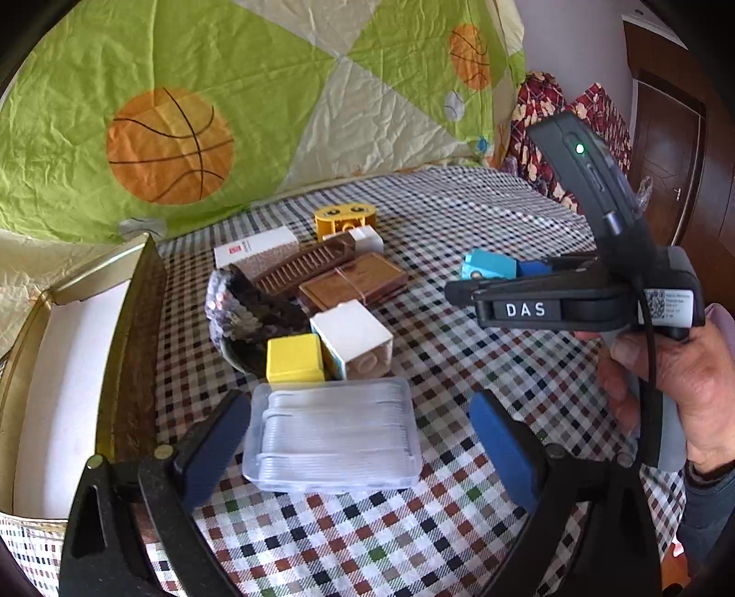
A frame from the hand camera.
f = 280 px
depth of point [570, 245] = 0.292m
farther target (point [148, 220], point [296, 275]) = Point [148, 220]
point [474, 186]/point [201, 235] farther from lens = Point [474, 186]
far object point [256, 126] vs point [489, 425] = Point [256, 126]
